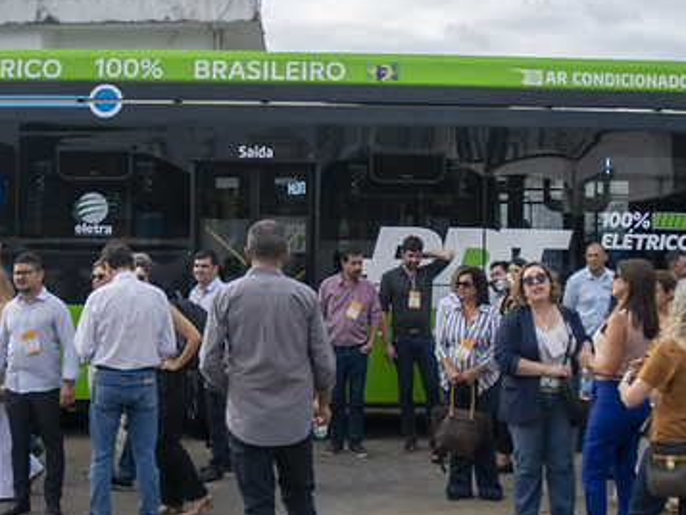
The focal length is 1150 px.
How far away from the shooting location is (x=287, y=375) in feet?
17.7

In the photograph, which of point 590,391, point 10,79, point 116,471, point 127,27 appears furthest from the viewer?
point 127,27

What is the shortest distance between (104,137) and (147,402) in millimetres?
4049

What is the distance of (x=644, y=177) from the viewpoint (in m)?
10.4

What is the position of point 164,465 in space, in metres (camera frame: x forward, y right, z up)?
(7.47, -1.17, -1.37)

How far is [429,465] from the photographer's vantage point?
944cm

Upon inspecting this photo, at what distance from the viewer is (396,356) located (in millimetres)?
9934

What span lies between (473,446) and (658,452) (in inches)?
97.4

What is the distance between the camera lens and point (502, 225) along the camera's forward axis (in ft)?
34.1

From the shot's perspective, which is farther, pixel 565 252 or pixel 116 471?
pixel 565 252

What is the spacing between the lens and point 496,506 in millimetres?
7891

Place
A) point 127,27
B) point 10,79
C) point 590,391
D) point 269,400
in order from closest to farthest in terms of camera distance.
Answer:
point 269,400 → point 590,391 → point 10,79 → point 127,27

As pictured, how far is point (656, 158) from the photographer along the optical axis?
410 inches

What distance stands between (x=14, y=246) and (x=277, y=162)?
8.08ft

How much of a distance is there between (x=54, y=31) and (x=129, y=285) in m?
18.6

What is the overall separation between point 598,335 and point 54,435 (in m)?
3.45

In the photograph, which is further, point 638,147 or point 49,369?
point 638,147

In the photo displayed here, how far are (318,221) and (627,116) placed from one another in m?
2.94

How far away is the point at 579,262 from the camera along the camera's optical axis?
10.3 meters

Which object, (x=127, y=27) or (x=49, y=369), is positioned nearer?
(x=49, y=369)

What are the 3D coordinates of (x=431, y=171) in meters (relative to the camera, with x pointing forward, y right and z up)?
(10.35, 0.79, 0.76)

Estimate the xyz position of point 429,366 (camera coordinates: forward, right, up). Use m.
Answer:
(9.93, 0.74, -0.94)

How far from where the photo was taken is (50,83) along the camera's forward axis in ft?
33.9
